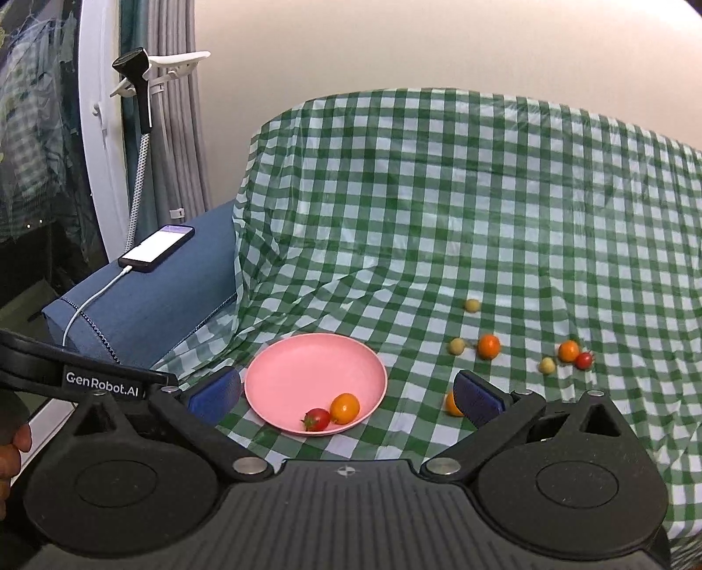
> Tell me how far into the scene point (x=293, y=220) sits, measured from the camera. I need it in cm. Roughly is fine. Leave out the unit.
76
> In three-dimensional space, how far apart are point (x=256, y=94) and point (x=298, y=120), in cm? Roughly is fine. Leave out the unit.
32
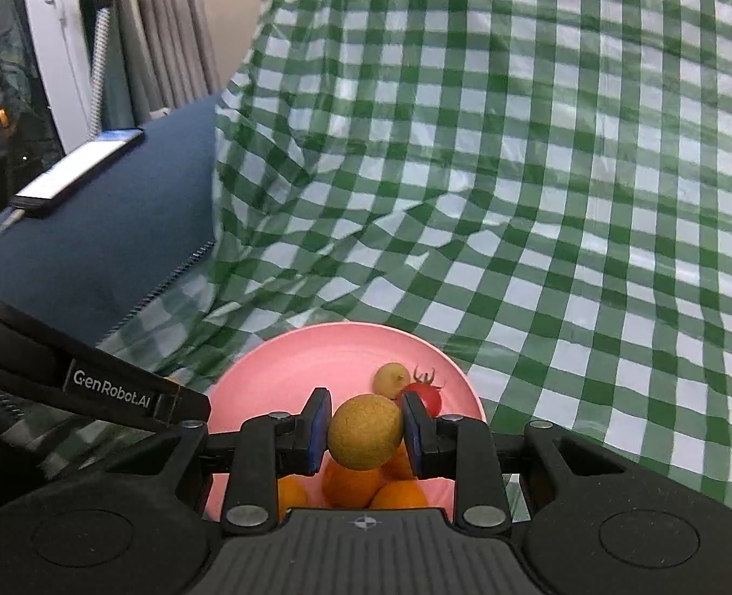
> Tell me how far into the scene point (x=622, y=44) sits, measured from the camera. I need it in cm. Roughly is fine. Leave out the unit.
37
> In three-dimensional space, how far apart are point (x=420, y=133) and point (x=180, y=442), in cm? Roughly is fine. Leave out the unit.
51
